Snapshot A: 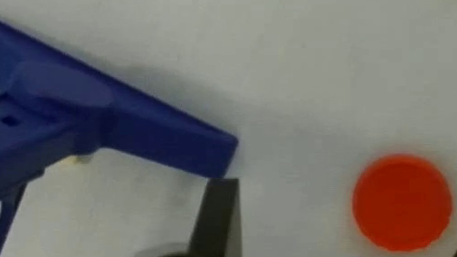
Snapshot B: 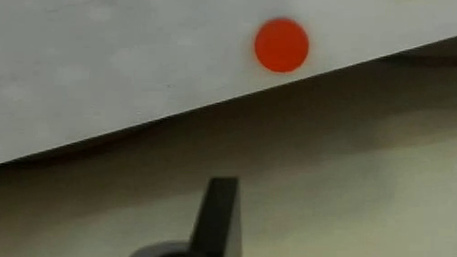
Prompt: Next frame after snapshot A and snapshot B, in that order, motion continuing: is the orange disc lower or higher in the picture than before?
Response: Higher

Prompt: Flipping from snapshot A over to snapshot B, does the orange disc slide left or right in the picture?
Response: Left

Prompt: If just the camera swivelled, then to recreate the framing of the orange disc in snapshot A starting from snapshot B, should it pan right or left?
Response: Left

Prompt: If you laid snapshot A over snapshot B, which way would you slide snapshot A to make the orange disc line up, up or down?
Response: Up

